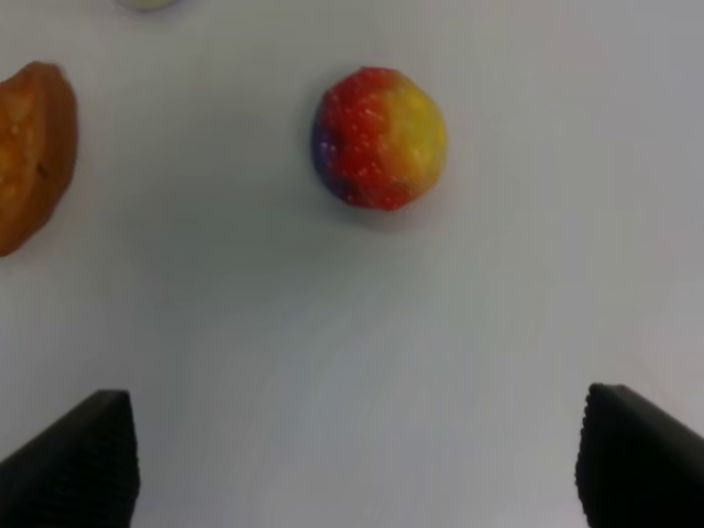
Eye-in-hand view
What's the lateral misalignment of the rainbow-coloured ball at 380,136 relative to the jaws (cm)? Tell me briefly. Approximately 1.5 centimetres to the right.
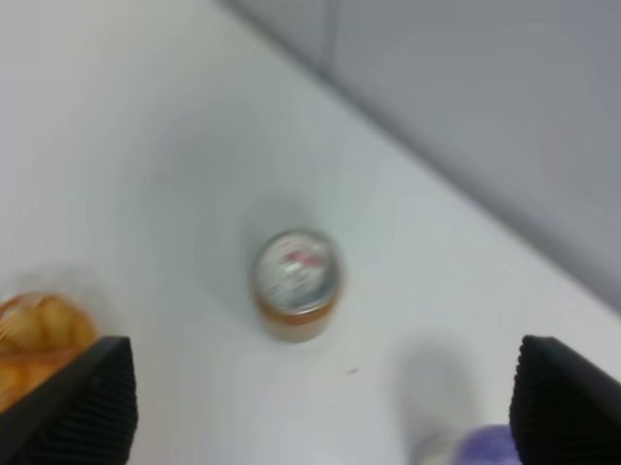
What's the lateral misalignment of the basket at 34,339 relative to the jaws (cm)? Tell me briefly. Approximately 20.0 centimetres to the left.
